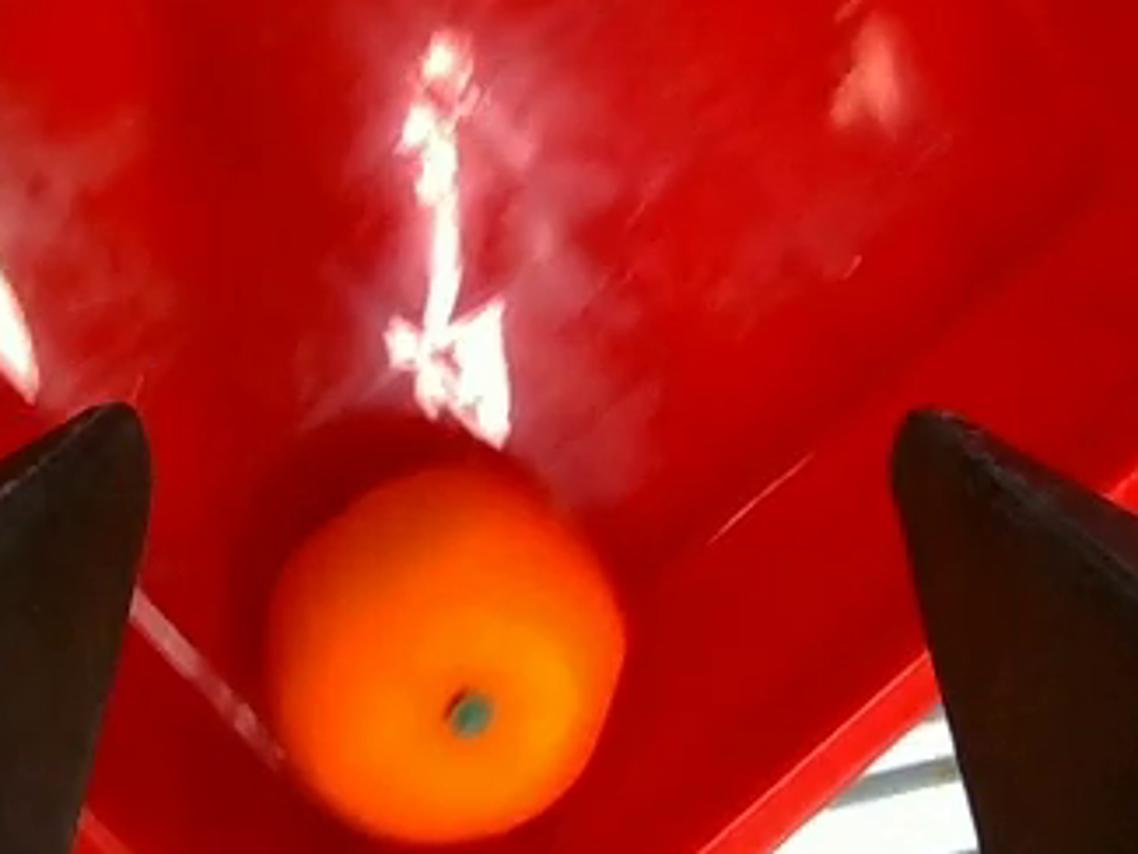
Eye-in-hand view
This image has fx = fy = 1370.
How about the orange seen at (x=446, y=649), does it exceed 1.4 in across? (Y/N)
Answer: Y
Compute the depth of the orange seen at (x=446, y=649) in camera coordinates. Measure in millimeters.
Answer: Approximately 259 mm.
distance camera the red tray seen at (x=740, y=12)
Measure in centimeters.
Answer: I'd estimate 31.3 cm.
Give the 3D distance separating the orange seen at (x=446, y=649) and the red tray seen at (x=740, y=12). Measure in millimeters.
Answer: Just about 155 mm.
